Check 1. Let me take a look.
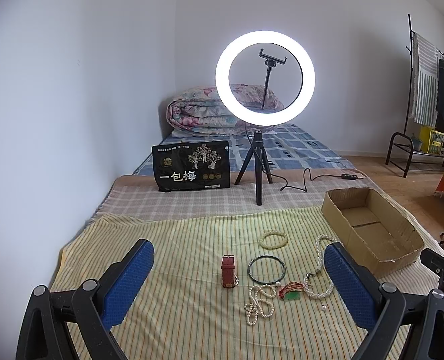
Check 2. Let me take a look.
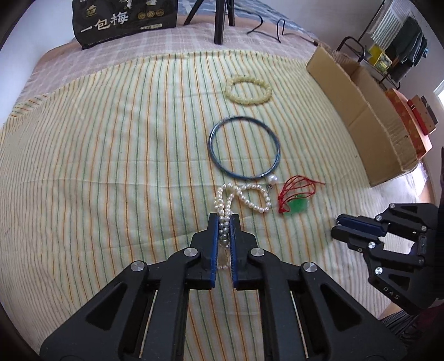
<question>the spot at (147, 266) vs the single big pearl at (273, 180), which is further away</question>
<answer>The single big pearl at (273, 180)</answer>
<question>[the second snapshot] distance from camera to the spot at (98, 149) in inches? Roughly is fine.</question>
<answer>About 5 in</answer>
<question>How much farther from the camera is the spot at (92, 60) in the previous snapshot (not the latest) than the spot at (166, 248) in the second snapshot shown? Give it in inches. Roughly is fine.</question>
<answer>13 in</answer>
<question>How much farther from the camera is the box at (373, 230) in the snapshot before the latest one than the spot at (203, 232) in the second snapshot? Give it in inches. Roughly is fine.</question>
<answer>12 in</answer>
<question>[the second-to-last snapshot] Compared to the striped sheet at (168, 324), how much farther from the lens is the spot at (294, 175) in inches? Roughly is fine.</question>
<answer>About 17 in</answer>
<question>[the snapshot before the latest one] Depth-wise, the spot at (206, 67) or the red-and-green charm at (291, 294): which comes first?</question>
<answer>The red-and-green charm at (291, 294)</answer>
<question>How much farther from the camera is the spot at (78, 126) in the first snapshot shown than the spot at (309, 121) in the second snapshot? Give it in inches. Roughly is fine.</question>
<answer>10 in</answer>
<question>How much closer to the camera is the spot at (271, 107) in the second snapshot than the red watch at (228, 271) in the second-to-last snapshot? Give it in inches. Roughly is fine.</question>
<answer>4 in</answer>
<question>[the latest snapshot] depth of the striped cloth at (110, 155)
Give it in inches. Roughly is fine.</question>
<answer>About 5 in</answer>
